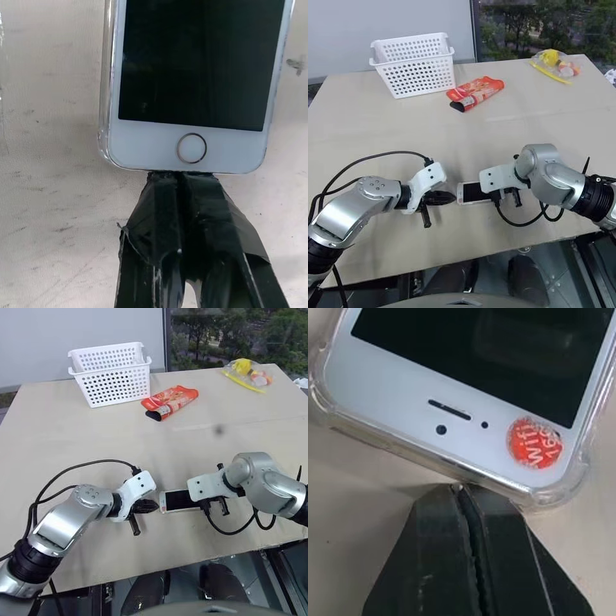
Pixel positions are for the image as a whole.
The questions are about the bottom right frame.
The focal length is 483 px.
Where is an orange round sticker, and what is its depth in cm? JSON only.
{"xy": [535, 442], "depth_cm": 10.1}
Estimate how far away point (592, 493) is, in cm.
10.6
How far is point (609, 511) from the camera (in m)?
0.105
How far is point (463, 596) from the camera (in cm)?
6.3
